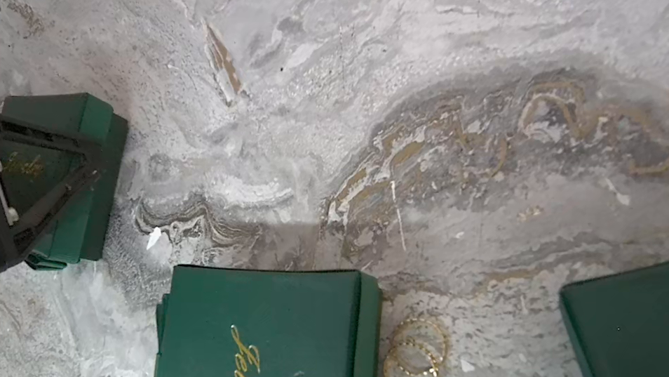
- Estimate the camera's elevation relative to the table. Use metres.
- Approx. 0.179 metres.
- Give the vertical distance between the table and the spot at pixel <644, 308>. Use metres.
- Approx. 0.035 metres.
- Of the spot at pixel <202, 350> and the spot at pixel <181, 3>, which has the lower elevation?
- The spot at pixel <181, 3>.
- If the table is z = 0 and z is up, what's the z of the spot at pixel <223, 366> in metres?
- Approx. 0.035 metres.
